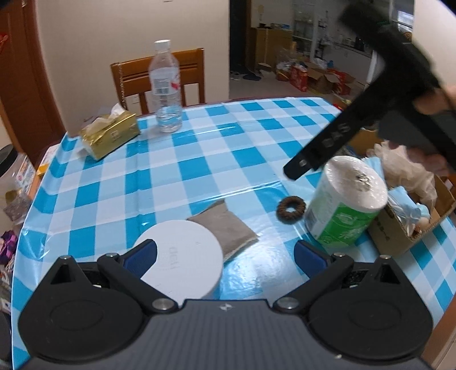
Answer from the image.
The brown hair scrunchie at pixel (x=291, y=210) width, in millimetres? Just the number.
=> 43
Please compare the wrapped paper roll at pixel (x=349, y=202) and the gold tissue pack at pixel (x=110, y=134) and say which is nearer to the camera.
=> wrapped paper roll
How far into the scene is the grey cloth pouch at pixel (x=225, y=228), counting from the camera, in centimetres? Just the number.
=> 29.1
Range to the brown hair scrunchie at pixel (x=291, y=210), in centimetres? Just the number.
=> 32.9
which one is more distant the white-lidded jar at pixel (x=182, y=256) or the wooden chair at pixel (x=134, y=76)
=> wooden chair
